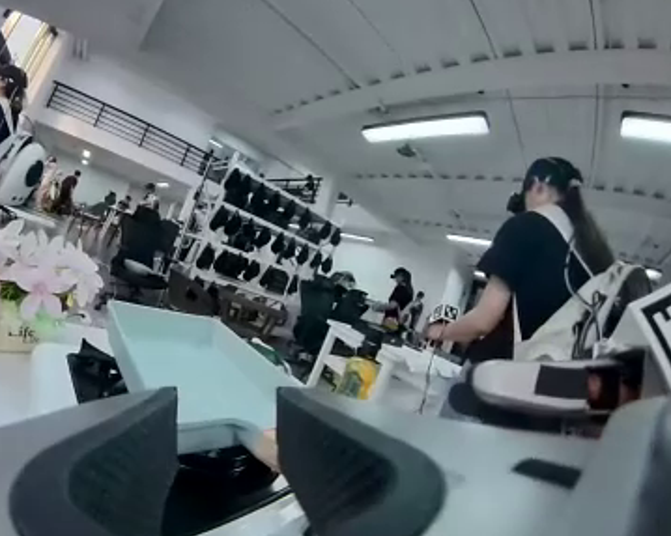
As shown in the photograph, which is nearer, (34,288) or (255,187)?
(34,288)

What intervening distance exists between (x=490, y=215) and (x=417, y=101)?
8.567 feet

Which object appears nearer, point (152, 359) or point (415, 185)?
point (152, 359)

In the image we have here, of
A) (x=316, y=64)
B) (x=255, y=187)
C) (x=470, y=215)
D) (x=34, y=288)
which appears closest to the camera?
(x=34, y=288)

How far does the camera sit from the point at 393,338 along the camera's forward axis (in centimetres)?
179.2

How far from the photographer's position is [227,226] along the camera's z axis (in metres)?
2.61

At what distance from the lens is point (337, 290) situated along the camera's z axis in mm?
3358

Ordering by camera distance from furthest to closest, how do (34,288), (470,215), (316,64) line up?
(470,215)
(316,64)
(34,288)

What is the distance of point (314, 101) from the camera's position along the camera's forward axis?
112.93 inches

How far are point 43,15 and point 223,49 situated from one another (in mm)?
1960

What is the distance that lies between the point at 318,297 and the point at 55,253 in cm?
297.3

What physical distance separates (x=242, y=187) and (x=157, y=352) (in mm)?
2667

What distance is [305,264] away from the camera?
3.59 meters

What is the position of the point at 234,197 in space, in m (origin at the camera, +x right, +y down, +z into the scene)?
(-0.971, -0.715, 2.630)

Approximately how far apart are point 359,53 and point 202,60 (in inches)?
66.33

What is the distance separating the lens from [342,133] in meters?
3.38

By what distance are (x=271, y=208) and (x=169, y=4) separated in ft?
7.44

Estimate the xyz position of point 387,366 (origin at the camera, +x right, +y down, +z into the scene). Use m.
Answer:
(0.273, 0.486, 1.441)

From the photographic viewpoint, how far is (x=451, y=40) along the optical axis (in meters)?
1.76

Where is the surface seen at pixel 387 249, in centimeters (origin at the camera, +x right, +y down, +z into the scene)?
(92.1, -32.1, 518.6)

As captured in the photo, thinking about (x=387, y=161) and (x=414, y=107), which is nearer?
(x=414, y=107)

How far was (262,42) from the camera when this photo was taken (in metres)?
2.08

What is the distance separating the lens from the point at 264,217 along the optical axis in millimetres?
2977
